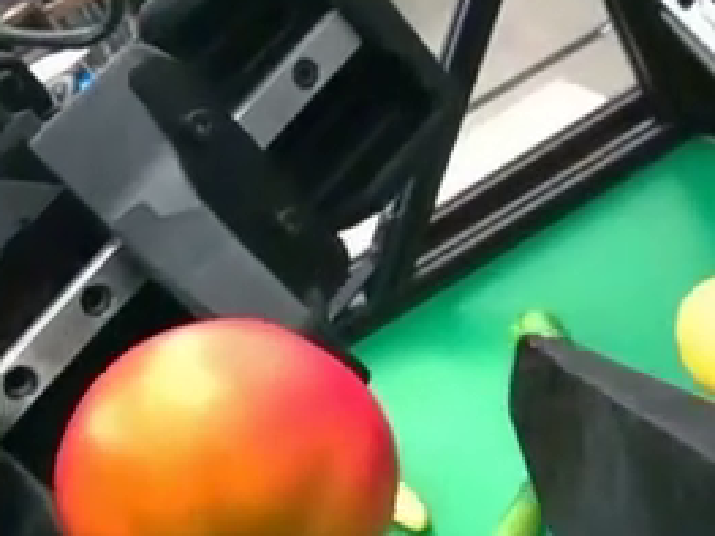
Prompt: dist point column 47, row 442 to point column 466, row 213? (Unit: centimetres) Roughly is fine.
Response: 50

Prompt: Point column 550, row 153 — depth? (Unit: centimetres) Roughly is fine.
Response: 63

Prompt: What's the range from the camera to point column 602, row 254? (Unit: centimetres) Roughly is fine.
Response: 55

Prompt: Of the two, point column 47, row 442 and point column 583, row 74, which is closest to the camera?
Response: point column 47, row 442

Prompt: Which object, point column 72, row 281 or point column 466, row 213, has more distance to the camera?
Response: point column 466, row 213

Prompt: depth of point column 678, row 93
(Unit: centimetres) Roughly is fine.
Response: 59

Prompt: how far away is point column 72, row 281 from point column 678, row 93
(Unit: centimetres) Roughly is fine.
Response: 51

